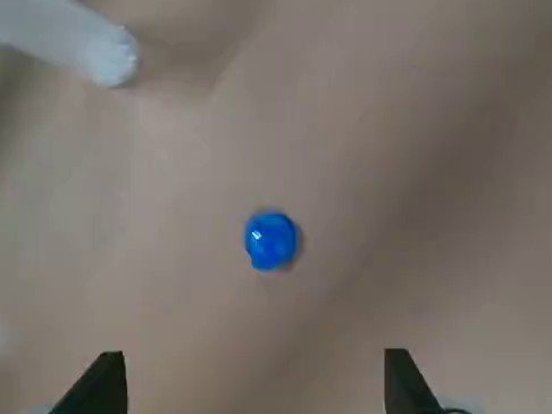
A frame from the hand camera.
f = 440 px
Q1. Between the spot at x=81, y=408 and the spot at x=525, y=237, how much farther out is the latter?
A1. 33.2 centimeters

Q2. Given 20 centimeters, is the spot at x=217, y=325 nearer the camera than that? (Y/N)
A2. N

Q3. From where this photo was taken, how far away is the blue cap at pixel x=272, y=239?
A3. 49.7 centimeters

